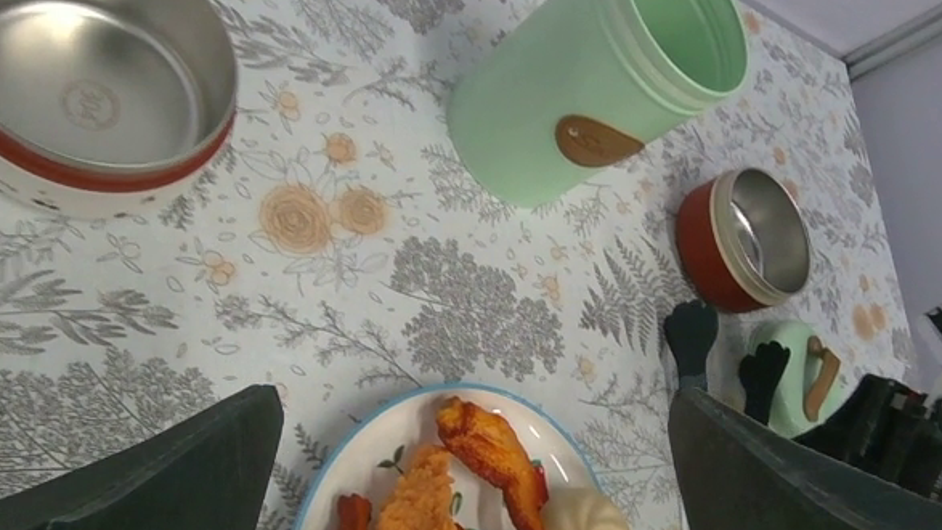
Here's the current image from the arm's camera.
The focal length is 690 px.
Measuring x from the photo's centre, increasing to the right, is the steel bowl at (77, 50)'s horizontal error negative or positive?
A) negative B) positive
A
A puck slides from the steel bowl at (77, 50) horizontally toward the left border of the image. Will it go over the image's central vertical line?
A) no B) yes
A
